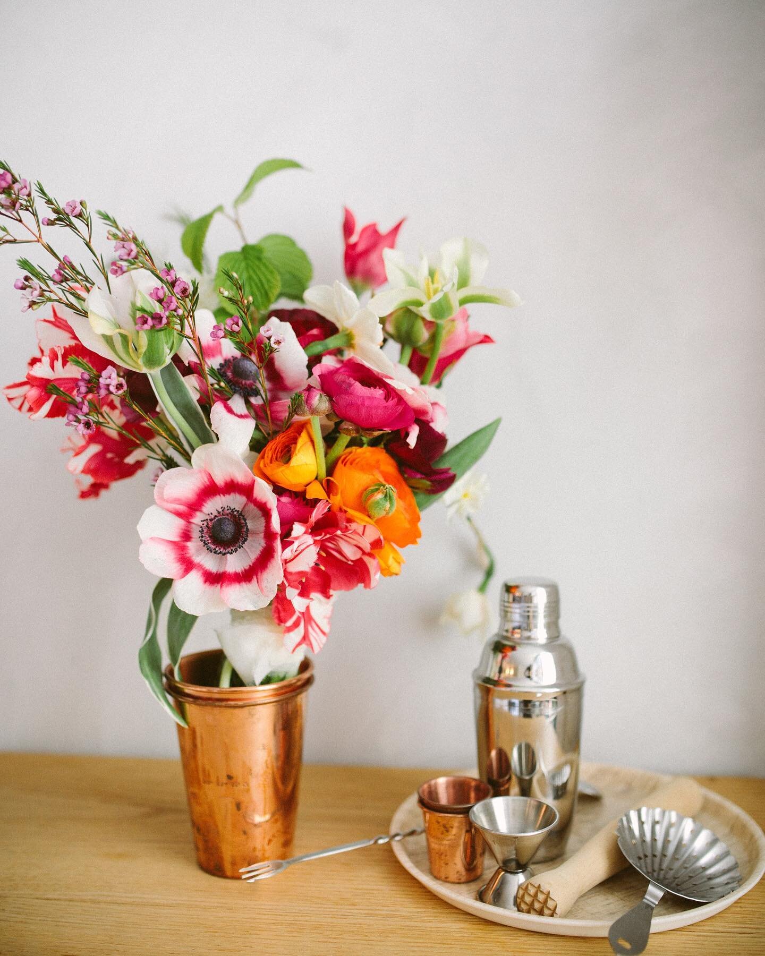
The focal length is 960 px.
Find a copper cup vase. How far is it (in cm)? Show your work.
Pixel: (239, 761)
Opposite edges: (222, 652), (239, 876)
Size in the image = sqrt((239 - 222)^2 + (876 - 652)^2) = 225 px
Actual size ≈ 14.6 cm
Depth = focal length * actual size / size in the image = 960 * 14.6 / 225 = 62.3 cm
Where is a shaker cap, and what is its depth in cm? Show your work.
Pixel: (530, 609)
Opposite edges: (520, 578), (540, 641)
Size in the image = sqrt((540 - 520)^2 + (641 - 578)^2) = 66 px
Actual size ≈ 4.5 cm
Depth = focal length * actual size / size in the image = 960 * 4.5 / 66 = 65.5 cm
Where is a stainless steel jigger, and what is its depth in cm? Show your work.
Pixel: (511, 841)
Opposite edges: (499, 905), (519, 796)
Size in the image = sqrt((519 - 499)^2 + (905 - 796)^2) = 111 px
Actual size ≈ 6.9 cm
Depth = focal length * actual size / size in the image = 960 * 6.9 / 111 = 59.7 cm
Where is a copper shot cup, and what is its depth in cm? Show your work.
Pixel: (453, 827)
Opposite edges: (449, 776), (457, 882)
Size in the image = sqrt((457 - 449)^2 + (882 - 776)^2) = 106 px
Actual size ≈ 6.8 cm
Depth = focal length * actual size / size in the image = 960 * 6.8 / 106 = 61.6 cm
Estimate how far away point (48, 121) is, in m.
0.819
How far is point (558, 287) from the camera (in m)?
0.786
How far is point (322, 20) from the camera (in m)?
0.795
